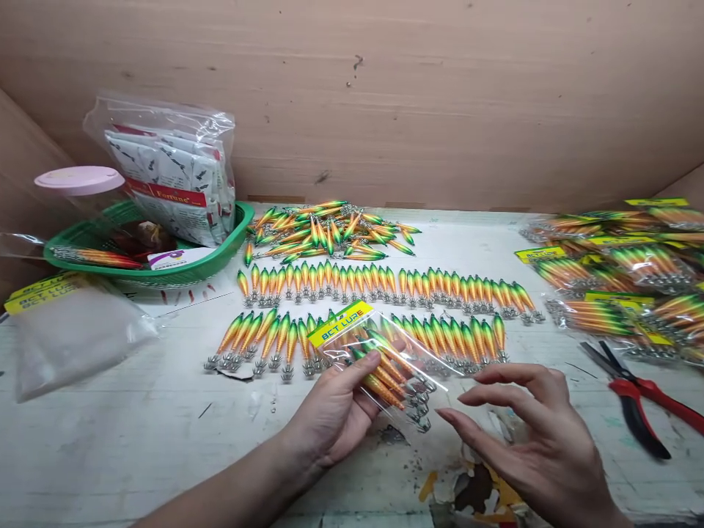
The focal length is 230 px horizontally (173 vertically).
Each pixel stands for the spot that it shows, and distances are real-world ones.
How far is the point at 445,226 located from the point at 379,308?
1.186 feet

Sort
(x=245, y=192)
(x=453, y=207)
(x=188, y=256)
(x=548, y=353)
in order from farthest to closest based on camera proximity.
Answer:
(x=453, y=207), (x=245, y=192), (x=188, y=256), (x=548, y=353)

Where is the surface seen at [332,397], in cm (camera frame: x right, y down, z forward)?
(-1.7, 15.5, 20.0)

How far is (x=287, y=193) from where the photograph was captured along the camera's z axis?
1.601 feet

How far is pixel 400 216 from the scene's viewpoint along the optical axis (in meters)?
0.559

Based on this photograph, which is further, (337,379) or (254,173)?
(254,173)

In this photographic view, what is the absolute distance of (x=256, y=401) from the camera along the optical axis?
0.272m

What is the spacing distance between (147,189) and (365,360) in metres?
0.475

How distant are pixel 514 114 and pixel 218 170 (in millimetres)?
475

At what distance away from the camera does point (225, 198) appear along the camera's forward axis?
1.328 feet

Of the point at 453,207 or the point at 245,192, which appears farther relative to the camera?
the point at 453,207

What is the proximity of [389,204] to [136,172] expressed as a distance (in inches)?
18.07

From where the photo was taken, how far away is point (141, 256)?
436 mm

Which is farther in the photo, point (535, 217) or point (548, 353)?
point (535, 217)

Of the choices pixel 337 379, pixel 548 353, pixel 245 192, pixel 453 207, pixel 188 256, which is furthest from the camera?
pixel 453 207

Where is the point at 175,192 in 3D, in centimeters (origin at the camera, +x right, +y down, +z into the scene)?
(-28.5, -15.3, 36.3)

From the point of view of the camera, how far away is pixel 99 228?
35.9 centimetres

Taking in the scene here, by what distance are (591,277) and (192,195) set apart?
731 mm

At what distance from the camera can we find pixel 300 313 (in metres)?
0.363

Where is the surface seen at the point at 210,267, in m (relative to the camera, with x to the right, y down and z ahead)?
(-0.240, 0.009, 0.381)

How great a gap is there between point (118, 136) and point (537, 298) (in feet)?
2.442

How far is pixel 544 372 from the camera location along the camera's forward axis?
0.187 meters

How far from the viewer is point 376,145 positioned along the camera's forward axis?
40.5cm
